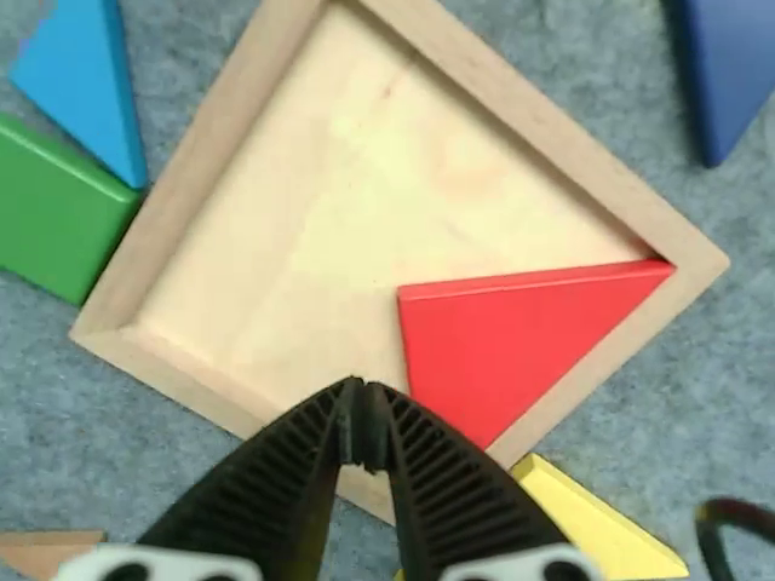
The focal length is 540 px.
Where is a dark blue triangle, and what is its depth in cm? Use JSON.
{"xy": [728, 67], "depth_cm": 11.5}
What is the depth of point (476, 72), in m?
0.117
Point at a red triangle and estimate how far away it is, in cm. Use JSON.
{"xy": [509, 332], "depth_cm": 13.9}
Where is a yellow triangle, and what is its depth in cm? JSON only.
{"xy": [592, 521], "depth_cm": 16.6}
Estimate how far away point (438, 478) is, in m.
0.093
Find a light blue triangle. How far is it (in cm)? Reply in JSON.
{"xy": [80, 80], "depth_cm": 11.8}
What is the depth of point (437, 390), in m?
0.147
